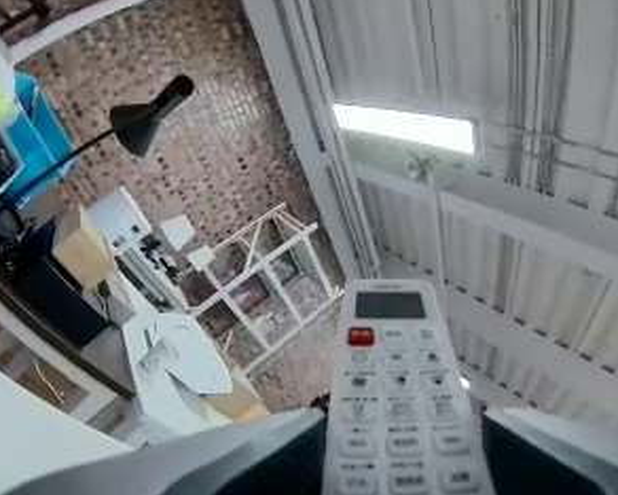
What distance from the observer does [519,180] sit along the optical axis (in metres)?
1.868

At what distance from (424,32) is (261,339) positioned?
2848 millimetres

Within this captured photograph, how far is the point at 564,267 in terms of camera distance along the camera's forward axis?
1.881 metres

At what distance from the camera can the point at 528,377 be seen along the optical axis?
301.0cm

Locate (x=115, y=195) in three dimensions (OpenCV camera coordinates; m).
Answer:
(-0.677, -0.177, 1.085)

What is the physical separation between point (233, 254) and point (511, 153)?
255.7 cm

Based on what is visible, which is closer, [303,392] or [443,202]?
[443,202]

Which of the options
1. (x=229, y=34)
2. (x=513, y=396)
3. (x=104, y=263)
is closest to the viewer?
(x=104, y=263)

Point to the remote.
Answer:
(396, 438)

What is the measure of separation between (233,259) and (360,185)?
1639 millimetres

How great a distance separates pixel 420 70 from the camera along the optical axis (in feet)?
5.505

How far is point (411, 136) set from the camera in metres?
1.736

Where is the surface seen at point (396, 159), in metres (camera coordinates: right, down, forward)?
(0.745, -0.779, 2.672)

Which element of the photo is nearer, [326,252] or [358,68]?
[358,68]

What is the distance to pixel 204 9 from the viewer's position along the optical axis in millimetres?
2202

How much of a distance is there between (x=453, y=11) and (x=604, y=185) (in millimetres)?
1407

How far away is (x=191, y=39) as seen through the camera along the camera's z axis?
2259mm

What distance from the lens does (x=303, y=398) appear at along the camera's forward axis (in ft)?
15.342
